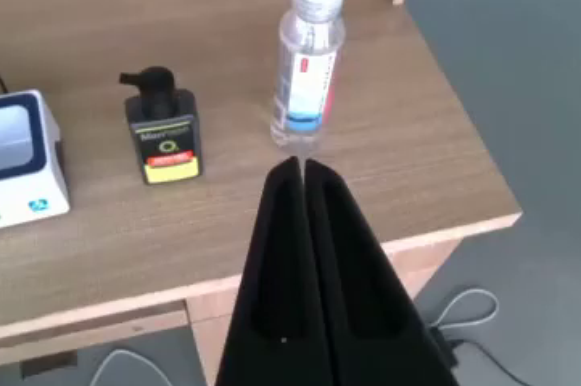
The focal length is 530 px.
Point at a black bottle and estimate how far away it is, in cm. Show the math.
Position in the image: (163, 118)
Edge pixels: (131, 131), (197, 116)
Size in the image = sqrt((197 - 131)**2 + (131 - 116)**2) = 68 px
Physical size ~ 6.1 cm
Distance = focal length * physical size / size in the image = 530 * 6.1 / 68 = 47.5 cm
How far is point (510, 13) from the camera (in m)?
1.78
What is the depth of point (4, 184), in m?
0.48
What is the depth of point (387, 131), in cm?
61.6
